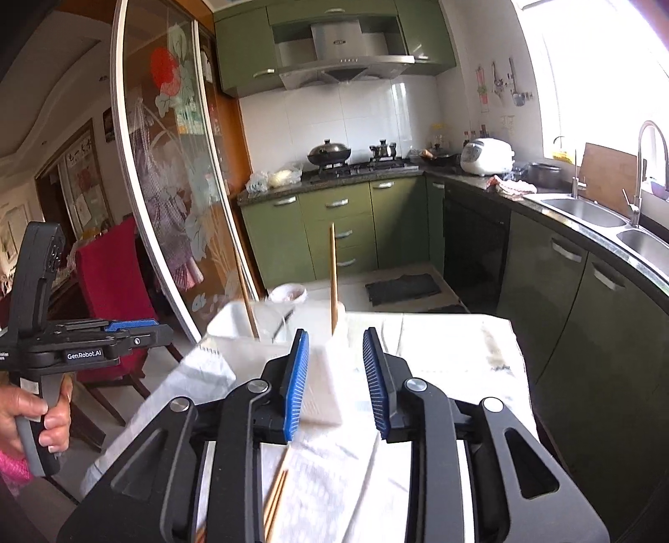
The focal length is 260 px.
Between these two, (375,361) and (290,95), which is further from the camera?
(290,95)

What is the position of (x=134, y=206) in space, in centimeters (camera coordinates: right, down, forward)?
(-64.2, -22.6, 63.4)

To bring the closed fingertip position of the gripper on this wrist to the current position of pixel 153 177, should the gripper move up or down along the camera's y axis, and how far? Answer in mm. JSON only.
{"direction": "up", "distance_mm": 404}

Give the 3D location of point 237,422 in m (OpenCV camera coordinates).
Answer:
(-0.026, 0.041, 0.059)

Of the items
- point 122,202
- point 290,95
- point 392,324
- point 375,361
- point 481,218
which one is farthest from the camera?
point 122,202

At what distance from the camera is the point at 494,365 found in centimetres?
31.0

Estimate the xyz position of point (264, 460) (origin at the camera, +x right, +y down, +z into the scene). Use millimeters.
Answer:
(-84, 229, 252)

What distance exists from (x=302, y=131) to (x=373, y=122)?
0.60 m

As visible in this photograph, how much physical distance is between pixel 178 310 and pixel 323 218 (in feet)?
3.71

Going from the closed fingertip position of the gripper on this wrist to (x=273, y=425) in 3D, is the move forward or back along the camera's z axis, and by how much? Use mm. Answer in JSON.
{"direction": "back", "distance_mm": 66}

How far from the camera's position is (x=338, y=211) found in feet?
5.49

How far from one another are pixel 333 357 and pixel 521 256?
3.026 ft

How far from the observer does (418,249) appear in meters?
1.85

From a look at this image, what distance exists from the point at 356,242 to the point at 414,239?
0.43 m

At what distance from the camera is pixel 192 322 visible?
35.66 inches

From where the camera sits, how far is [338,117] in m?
1.83

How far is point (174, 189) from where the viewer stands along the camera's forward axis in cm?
89.6

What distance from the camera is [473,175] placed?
4.068 ft

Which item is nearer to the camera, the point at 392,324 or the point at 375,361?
the point at 375,361

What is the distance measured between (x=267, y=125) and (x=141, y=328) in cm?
214.4

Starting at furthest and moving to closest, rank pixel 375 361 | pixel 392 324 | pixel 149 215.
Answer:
pixel 149 215, pixel 392 324, pixel 375 361

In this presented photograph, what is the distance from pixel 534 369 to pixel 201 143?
6.339 feet

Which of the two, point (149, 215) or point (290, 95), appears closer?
point (149, 215)

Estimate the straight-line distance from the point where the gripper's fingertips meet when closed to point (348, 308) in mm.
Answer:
1601

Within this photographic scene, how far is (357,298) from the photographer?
178.8 cm

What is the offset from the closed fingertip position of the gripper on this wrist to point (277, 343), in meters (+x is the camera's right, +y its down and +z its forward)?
(-0.050, 0.024, 0.092)

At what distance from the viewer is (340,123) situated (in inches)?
73.37
